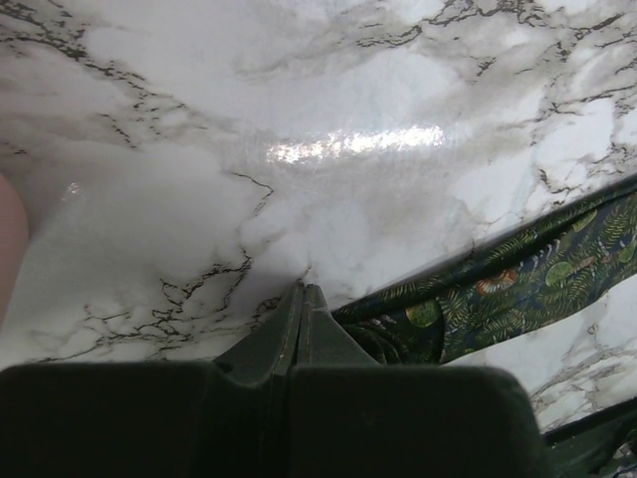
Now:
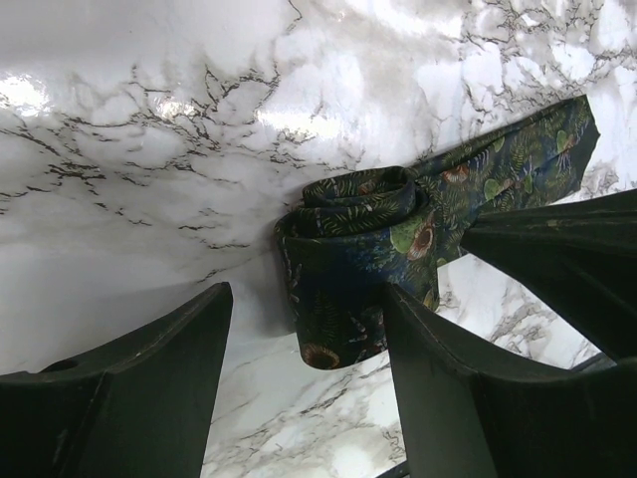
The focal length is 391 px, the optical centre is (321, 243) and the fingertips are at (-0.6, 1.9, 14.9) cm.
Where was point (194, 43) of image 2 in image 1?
[142, 266]
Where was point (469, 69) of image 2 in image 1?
[548, 149]
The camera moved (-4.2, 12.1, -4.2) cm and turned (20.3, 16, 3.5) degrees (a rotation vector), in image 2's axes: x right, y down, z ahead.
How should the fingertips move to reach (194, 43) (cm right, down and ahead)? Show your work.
Match in image 1: (142, 266)
Lens distortion: small
With the camera's turn undone = (142, 266) rotated by (-20.3, -16, -3.5) degrees = (-39, 456)
Parallax in y = 456 − 43 = 413 px
Pixels from centre = 456 − 243 = 213 px
Depth = (focal length × move down − pixels from centre × move ahead) ÷ parallax = (391 × 12.1 − 213 × (-4.2)) ÷ 413 = (4731.1 − (-894.6)) ÷ 413 = 5625.7 ÷ 413 = 13.6 cm
Right of the camera = (x − centre x) × depth ÷ focal length = (194 − 321) × 13.6 ÷ 391 = -4.4 cm
Down from the camera = (y − centre y) × depth ÷ focal length = (43 − 243) × 13.6 ÷ 391 = -7.0 cm
Offset = (right, down, depth) − fingertips = (-4.4, -7.0, 13.6) − (-0.6, 1.9, 14.9) = (-3.8, -8.9, -1.3) cm
Between the fingers? no
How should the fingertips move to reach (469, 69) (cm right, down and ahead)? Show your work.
Match in image 1: (548, 149)
Lens distortion: small
With the camera's turn undone = (548, 149) rotated by (-20.3, -16, -3.5) degrees = (414, 284)
Parallax in y = 284 − 69 = 215 px
Pixels from centre = 284 − 243 = 41 px
Depth = (focal length × move down − pixels from centre × move ahead) ÷ parallax = (391 × 12.1 − 41 × (-4.2)) ÷ 215 = (4731.1 − (-172.2)) ÷ 215 = 4903.3 ÷ 215 = 22.8 cm
Right of the camera ≈ 8.7 cm
Down from the camera ≈ -10.3 cm
Offset = (right, down, depth) − fingertips = (8.7, -10.3, 22.8) − (-0.6, 1.9, 14.9) = (9.3, -12.2, 7.9) cm
Between the fingers? no
